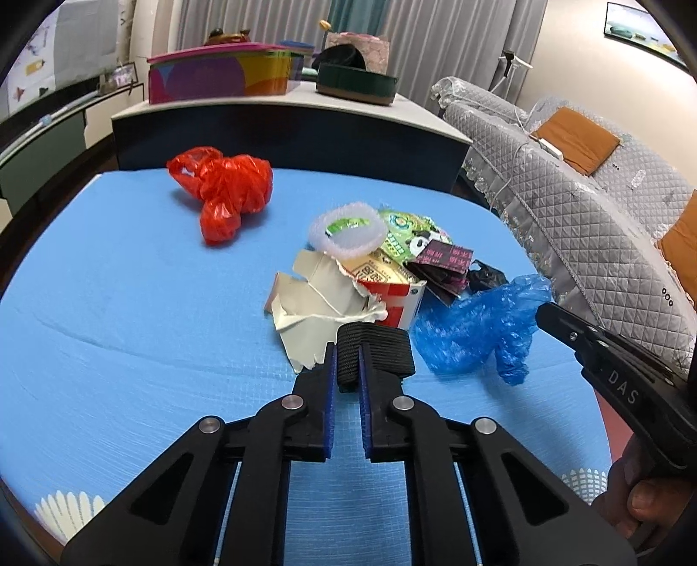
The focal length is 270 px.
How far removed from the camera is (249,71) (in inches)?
10.59

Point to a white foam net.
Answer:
[348,228]

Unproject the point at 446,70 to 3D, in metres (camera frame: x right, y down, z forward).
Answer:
(0.780, -1.706, 1.535)

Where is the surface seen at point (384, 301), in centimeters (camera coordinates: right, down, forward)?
(2.0, 1.0, 15.6)

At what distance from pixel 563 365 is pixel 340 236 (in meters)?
0.264

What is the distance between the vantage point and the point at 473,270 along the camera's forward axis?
0.247m

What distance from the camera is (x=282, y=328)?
163 millimetres

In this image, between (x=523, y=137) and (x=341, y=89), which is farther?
(x=523, y=137)

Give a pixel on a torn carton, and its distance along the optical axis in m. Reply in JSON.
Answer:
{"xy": [348, 296], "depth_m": 0.149}

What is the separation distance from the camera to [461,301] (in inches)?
7.74

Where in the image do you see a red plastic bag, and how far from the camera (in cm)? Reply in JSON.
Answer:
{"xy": [226, 191], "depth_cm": 21.1}

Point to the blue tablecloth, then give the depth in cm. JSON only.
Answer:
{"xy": [131, 314], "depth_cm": 15.8}

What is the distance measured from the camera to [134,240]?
0.675 ft

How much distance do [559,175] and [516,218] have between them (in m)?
0.252

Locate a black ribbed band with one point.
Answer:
(379, 344)

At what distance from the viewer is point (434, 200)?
14.66 inches

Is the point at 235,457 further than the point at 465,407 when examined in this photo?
No

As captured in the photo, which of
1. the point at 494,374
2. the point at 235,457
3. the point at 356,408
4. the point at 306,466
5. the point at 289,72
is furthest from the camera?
the point at 289,72

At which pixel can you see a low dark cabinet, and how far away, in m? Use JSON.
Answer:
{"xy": [282, 130], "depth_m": 0.315}

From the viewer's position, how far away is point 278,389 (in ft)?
0.504

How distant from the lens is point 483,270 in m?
0.253

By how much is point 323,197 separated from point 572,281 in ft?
2.432

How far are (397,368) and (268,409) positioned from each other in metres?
0.060
